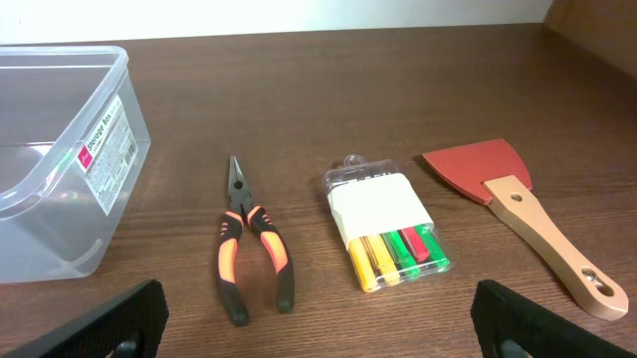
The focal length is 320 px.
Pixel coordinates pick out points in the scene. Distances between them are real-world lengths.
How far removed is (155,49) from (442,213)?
489 mm

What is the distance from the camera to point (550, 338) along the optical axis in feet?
0.211

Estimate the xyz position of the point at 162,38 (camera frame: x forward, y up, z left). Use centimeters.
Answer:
(53.6, 23.4, 25.6)

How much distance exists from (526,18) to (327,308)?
685 millimetres

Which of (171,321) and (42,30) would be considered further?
(42,30)

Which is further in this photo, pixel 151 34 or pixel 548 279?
pixel 151 34

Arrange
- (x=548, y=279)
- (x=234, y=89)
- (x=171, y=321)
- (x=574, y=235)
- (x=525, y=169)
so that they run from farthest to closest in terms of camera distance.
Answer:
1. (x=234, y=89)
2. (x=525, y=169)
3. (x=574, y=235)
4. (x=548, y=279)
5. (x=171, y=321)

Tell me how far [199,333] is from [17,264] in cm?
12.6

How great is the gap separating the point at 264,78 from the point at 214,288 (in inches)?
12.10

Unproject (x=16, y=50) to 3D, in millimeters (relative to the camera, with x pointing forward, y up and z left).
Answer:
(278, 111, 259)

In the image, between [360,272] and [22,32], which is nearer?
[360,272]

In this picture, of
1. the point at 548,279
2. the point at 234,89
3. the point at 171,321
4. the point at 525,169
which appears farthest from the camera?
the point at 234,89

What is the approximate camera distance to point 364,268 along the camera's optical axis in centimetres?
23.0

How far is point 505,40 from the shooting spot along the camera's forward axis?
56.2 cm

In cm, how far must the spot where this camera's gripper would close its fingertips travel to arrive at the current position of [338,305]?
14.5

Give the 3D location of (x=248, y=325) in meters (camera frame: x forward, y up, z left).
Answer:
(0.217, -0.100, 0.045)

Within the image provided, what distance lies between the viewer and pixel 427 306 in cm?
22.8

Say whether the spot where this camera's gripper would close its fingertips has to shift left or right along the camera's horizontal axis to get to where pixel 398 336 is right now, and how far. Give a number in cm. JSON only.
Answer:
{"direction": "right", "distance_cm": 5.5}

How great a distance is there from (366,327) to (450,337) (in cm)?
5.6

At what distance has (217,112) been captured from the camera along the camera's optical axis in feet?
1.275

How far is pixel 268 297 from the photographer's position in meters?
0.230

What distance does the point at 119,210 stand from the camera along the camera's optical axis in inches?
10.60

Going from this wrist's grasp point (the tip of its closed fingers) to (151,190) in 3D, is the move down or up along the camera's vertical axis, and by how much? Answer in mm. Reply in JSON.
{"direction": "up", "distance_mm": 23}

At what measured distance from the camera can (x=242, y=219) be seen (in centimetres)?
27.6

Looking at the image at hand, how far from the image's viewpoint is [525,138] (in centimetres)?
36.7

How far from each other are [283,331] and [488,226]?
0.632 ft

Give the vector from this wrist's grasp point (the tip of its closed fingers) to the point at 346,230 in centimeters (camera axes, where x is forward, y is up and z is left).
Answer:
(15.1, -0.5, -2.4)
